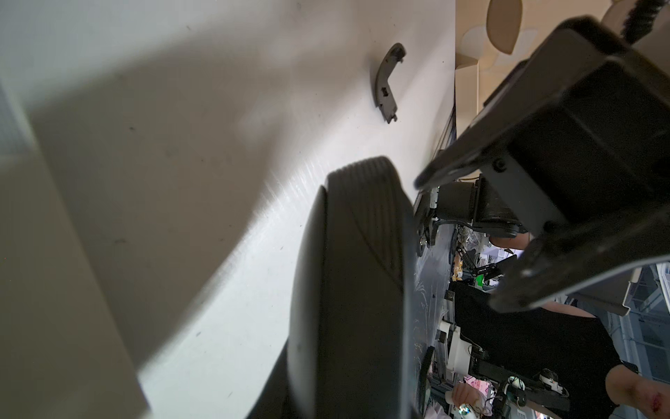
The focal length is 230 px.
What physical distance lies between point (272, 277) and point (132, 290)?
0.06 metres

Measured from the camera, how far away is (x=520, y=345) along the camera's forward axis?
88.8cm

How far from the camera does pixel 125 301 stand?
82mm

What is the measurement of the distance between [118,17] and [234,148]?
5.2cm

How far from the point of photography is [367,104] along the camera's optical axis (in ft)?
0.67

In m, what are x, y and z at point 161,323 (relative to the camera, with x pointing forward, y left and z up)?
(0.092, 0.068, -0.043)

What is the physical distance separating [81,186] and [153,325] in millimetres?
53

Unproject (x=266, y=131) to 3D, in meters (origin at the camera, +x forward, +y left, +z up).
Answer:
(0.123, 0.036, 0.038)

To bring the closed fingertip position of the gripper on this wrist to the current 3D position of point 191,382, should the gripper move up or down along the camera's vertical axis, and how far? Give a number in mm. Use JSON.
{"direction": "down", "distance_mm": 20}

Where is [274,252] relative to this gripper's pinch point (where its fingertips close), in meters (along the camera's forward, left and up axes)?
(0.037, 0.034, 0.027)

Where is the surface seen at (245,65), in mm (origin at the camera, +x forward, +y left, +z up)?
(110, 42, 63)

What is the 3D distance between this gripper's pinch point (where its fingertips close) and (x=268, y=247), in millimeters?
59

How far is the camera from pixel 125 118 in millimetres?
77

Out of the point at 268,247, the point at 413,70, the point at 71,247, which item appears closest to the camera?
the point at 71,247

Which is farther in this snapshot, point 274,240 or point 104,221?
point 274,240

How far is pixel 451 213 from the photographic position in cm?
38.2

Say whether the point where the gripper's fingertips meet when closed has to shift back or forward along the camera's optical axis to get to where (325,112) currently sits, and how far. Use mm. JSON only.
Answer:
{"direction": "forward", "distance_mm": 63}

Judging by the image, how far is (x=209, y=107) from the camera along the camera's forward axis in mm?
99

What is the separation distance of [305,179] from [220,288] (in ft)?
0.24

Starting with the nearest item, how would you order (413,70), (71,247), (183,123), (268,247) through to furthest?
(71,247) < (183,123) < (268,247) < (413,70)

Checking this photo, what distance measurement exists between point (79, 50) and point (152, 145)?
0.03m

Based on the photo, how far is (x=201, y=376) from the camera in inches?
4.12

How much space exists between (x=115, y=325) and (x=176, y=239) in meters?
0.03

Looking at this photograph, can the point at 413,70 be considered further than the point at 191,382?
Yes

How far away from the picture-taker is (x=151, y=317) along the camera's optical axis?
0.292 ft

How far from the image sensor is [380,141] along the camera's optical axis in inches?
8.88

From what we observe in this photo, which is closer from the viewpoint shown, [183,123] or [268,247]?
[183,123]
